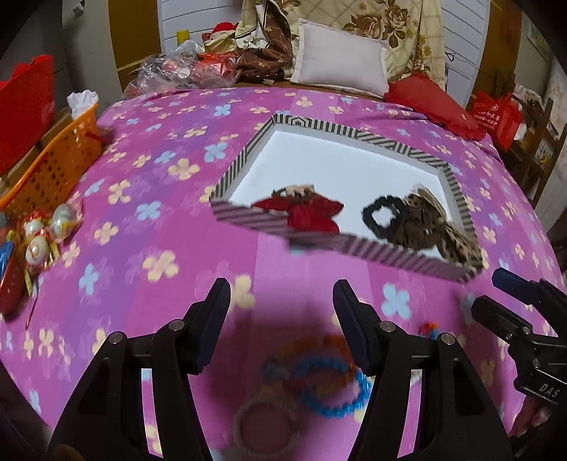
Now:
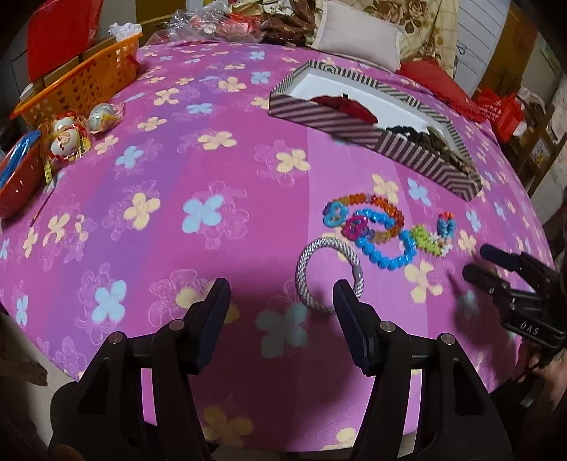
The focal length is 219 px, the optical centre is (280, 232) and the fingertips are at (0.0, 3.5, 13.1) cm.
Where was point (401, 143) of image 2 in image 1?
[375, 246]
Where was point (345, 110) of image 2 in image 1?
[296, 221]
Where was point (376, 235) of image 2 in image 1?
[323, 386]
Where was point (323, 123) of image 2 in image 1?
[275, 229]
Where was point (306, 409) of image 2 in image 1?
out of view
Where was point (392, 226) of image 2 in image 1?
[345, 373]
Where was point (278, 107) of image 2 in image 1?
[221, 213]
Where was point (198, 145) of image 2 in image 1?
[143, 274]
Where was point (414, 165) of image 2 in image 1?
[395, 263]
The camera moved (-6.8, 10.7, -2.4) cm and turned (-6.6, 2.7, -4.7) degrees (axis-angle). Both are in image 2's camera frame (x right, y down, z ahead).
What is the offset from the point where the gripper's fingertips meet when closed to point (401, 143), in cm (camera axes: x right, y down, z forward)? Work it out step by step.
In image 1: (375, 246)
Lens distortion: too large to triangulate
Depth ~ 22.3 cm
Right of the camera ~ 14.8 cm
Down from the camera ~ -11.0 cm
From the fingertips = (right, down, depth) - fingertips = (14.8, -11.0, 22.3) - (0.0, 3.5, 13.1) = (14.8, -14.5, 9.2) cm
Between the fingers? no
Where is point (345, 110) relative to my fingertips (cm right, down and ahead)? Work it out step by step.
In image 1: (296, 221)
Lens distortion: too large to triangulate
Depth ~ 21.5 cm
Right of the camera ~ 7.5 cm
Down from the camera ~ -13.9 cm
From the fingertips = (right, down, depth) - fingertips = (7.5, -13.9, 21.5) - (0.0, 3.5, 13.1) = (7.5, -17.4, 8.4) cm
Between the fingers? no
